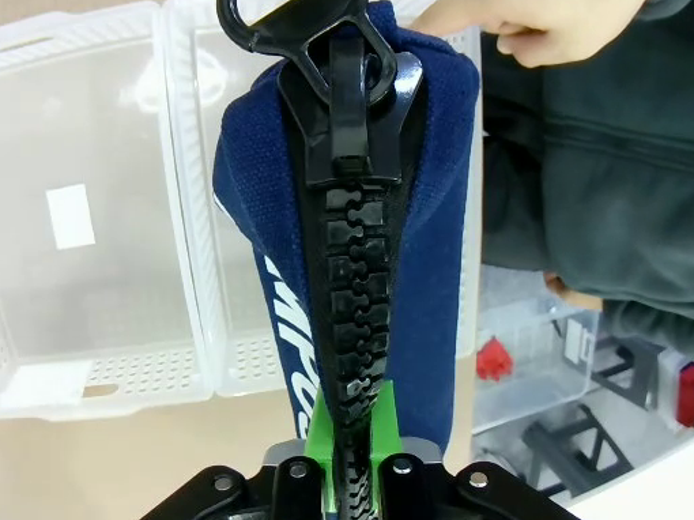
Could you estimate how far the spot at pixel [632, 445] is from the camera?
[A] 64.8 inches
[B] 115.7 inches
[A] 64.8 inches

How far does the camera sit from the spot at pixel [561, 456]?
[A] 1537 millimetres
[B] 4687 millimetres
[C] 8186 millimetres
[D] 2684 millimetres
[A] 1537 millimetres

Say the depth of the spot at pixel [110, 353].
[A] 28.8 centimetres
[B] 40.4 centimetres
[B] 40.4 centimetres

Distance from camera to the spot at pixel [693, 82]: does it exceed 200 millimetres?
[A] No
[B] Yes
[B] Yes

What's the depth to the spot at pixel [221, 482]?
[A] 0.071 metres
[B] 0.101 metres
[B] 0.101 metres

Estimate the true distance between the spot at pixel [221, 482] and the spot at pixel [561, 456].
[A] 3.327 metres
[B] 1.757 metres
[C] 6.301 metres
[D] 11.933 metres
[B] 1.757 metres

